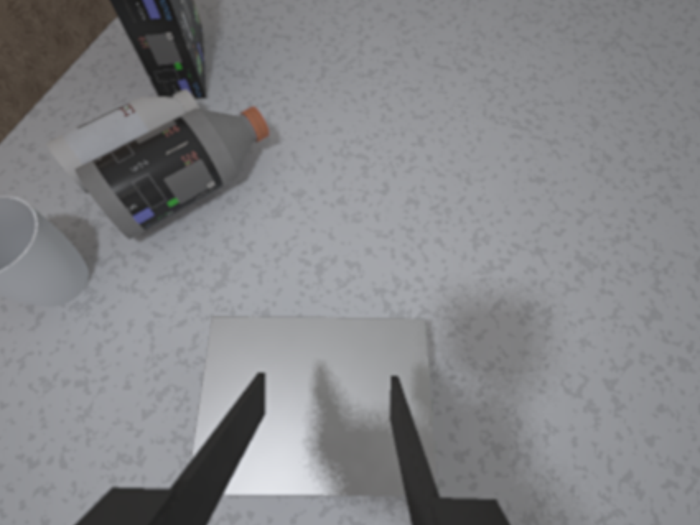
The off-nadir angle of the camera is 26°.
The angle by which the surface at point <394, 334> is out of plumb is 90°.
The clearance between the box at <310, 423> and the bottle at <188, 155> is 119 millimeters.
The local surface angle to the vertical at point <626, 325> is 90°.
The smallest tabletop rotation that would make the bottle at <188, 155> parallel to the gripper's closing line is 39°.
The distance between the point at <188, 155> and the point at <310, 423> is 237 millimeters.
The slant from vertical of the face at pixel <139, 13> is 0°.
